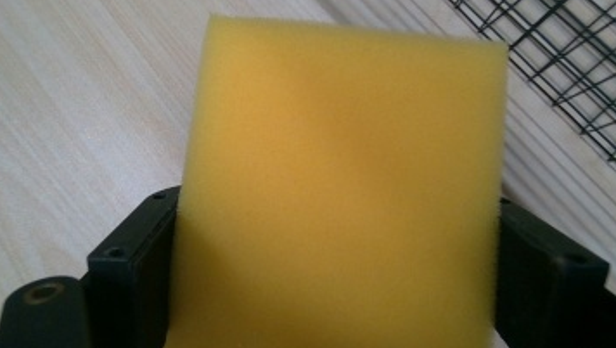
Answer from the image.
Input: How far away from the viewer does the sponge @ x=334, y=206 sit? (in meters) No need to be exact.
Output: 0.07 meters.
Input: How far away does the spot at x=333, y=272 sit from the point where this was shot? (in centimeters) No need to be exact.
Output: 7 centimeters.
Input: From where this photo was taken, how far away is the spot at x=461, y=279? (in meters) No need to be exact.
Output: 0.07 meters.
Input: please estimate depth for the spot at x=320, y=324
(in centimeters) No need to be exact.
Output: 7 centimeters.
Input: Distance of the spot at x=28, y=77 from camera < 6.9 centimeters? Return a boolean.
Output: False
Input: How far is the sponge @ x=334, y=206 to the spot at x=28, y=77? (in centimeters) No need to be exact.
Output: 16 centimeters.
